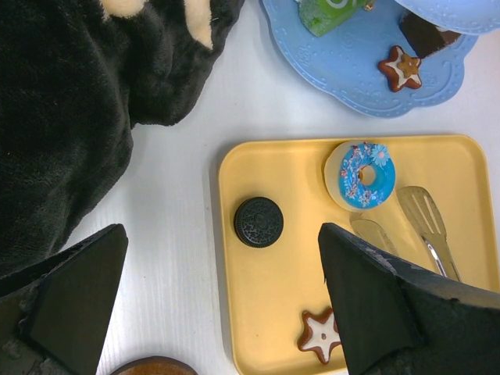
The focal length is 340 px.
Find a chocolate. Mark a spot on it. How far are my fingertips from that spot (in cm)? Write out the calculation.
Where the fingertips would meet: pixel (222, 230), depth ≈ 14.9 cm
Chocolate: pixel (429, 38), depth ≈ 35.3 cm
Ahead = object depth - fingertip depth = 35.3 - 14.9 = 20.4 cm
Right of the fingertips ≈ 21.6 cm
Down from the fingertips ≈ -17.7 cm
Distance = sqrt(ahead^2 + right^2 + down^2) = sqrt(20.4^2 + 21.6^2 + (-17.7)^2) = 34.6 cm
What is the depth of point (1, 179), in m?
0.142
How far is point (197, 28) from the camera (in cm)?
24.2
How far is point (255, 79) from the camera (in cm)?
33.1
